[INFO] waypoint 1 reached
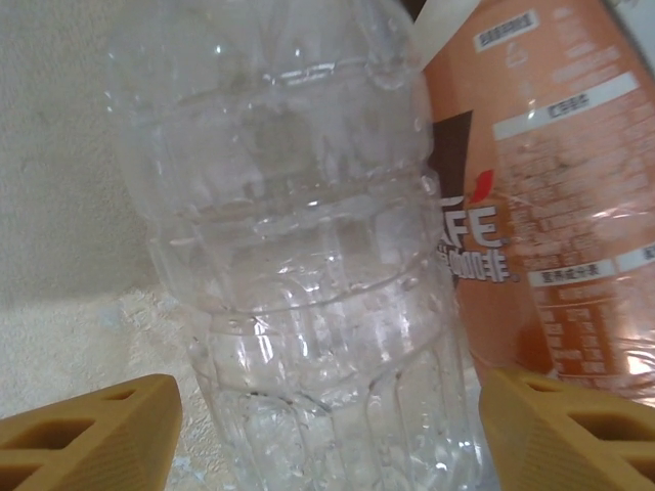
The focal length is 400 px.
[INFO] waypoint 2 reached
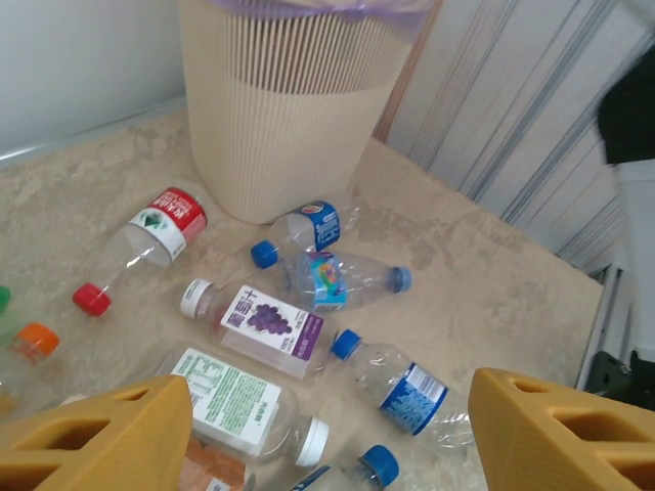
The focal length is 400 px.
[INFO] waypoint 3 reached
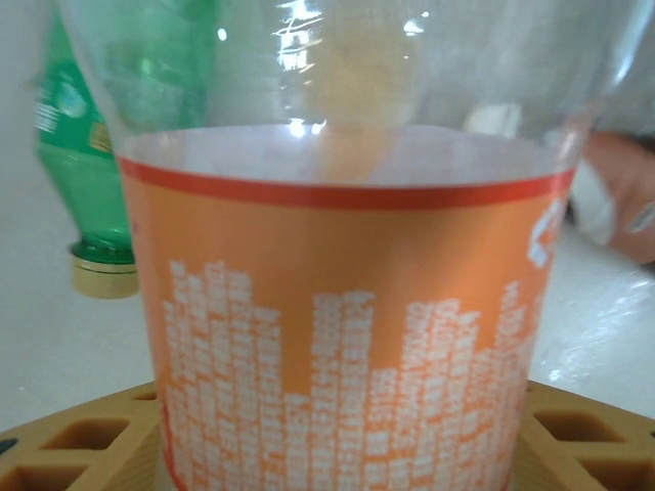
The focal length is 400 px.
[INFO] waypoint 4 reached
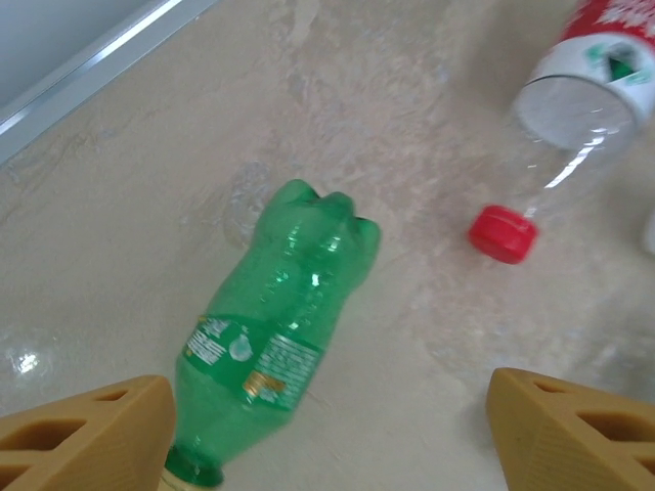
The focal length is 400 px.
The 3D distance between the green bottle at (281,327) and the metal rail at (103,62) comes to 0.24 m.
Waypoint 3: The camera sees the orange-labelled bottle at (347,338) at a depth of 0.05 m.
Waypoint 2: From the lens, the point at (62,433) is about 0.07 m away.
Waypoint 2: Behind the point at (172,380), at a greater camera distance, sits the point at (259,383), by 0.27 m.
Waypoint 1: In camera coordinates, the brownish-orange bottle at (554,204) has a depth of 0.08 m.
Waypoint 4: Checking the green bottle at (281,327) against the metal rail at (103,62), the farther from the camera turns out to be the metal rail.
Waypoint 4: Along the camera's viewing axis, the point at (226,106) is 0.27 m out.
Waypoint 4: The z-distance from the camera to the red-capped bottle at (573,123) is 0.20 m.
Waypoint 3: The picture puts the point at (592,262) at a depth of 0.17 m.
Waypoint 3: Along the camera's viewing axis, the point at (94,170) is 0.14 m out.
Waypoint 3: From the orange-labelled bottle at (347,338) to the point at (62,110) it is 0.14 m.
